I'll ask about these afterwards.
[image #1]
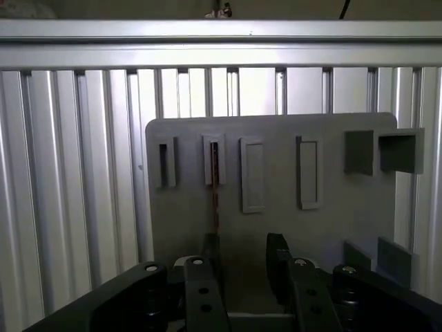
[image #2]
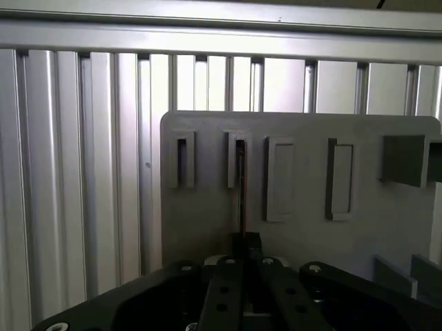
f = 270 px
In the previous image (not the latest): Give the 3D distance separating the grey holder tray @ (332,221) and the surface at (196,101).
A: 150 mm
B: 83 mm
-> A: 150 mm
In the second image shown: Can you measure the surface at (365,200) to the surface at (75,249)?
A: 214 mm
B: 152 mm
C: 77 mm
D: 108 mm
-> A: 214 mm
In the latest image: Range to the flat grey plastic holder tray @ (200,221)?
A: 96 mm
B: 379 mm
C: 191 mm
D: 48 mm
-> C: 191 mm
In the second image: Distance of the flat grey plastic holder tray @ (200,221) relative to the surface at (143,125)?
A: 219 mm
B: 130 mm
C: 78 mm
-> C: 78 mm
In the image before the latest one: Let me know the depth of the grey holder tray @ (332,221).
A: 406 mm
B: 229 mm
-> B: 229 mm
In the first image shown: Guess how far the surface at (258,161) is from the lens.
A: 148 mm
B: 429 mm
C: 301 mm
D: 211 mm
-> D: 211 mm
